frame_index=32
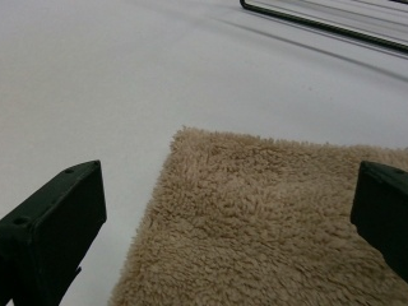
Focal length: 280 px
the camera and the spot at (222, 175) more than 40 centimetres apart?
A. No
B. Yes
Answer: A. No
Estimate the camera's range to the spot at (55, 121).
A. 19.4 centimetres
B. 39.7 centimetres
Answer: A. 19.4 centimetres
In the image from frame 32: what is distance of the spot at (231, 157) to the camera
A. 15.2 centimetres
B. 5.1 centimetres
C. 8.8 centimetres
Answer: A. 15.2 centimetres
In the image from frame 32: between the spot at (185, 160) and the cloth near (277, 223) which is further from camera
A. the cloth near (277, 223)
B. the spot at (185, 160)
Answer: B. the spot at (185, 160)
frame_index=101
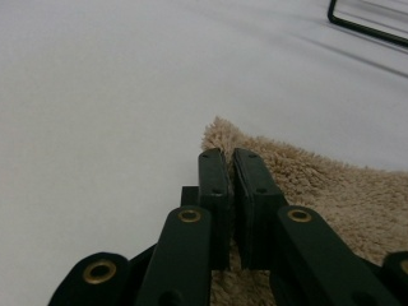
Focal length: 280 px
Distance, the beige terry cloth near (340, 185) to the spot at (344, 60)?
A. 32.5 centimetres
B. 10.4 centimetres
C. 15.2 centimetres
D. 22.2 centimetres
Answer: B. 10.4 centimetres
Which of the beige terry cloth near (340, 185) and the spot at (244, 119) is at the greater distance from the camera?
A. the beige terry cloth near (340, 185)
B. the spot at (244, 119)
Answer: B. the spot at (244, 119)
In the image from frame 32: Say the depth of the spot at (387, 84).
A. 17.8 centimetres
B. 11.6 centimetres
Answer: A. 17.8 centimetres
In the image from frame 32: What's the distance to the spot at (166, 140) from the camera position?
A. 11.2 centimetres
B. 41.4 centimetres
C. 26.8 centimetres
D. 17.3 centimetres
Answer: D. 17.3 centimetres
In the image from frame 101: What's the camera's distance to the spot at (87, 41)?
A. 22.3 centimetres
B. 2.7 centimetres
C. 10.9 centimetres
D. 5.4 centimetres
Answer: A. 22.3 centimetres
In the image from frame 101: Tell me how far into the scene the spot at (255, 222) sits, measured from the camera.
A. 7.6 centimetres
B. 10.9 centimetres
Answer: A. 7.6 centimetres
